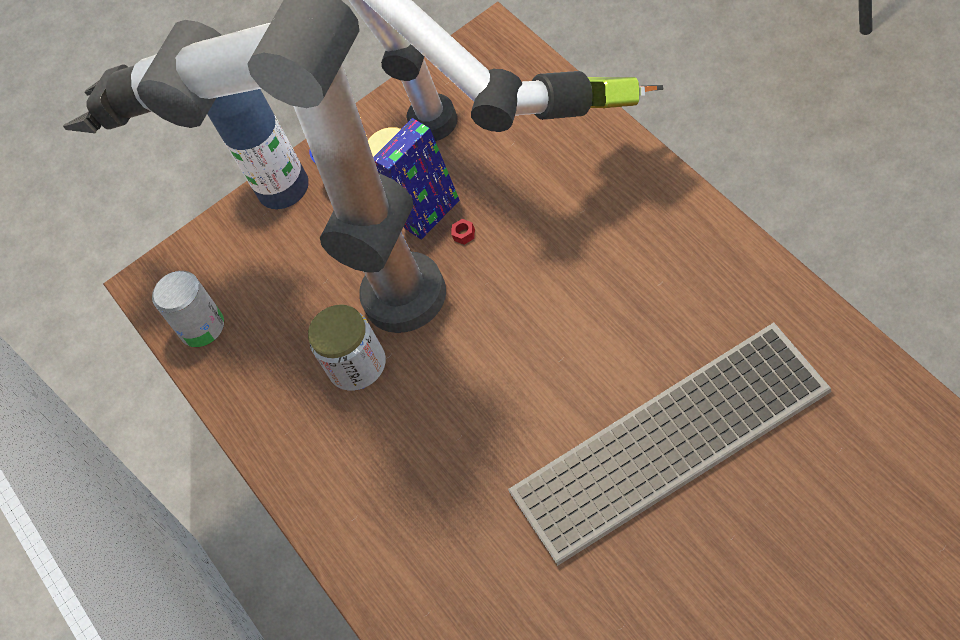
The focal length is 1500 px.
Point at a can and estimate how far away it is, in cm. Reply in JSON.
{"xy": [188, 308], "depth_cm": 221.7}
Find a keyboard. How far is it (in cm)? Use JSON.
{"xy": [667, 442], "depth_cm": 201.0}
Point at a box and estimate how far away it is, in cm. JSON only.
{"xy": [419, 175], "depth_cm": 222.4}
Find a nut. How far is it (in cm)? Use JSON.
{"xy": [465, 236], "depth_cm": 227.2}
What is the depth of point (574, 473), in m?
2.018
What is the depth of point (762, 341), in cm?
205.7
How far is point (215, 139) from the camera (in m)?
3.610
